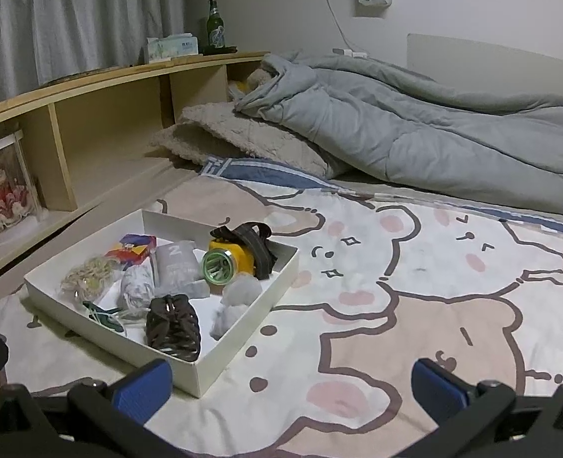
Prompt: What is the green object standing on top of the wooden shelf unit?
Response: A bottle

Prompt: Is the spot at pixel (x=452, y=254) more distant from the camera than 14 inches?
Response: Yes

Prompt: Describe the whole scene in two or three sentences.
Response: A shallow white box holding assorted small items sits on a bed covered with a cartoon animal print sheet. A grey duvet is bunched up at the back of the bed, and a curved wooden shelf unit stands to the left. The two gripper fingers with blue pads show at the bottom of the view.

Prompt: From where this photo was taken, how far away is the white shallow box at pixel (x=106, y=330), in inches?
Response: About 14.3 inches

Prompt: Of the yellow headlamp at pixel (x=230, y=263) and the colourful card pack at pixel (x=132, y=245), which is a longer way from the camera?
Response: The colourful card pack

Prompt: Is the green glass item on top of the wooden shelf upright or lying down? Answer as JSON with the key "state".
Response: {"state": "upright"}

